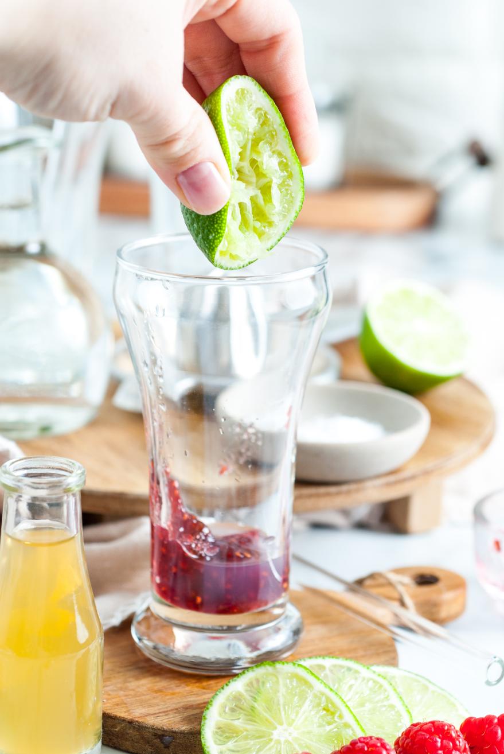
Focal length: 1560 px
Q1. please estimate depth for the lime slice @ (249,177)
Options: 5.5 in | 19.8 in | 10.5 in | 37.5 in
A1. 19.8 in

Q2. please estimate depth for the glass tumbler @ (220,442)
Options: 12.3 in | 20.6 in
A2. 20.6 in

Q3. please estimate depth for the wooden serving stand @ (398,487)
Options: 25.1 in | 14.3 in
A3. 25.1 in

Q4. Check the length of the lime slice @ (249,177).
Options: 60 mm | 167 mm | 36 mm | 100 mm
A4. 60 mm

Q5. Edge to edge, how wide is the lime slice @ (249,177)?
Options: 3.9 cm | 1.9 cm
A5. 3.9 cm

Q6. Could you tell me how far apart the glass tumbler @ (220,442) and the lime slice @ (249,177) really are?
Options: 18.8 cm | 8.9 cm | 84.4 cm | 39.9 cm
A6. 8.9 cm

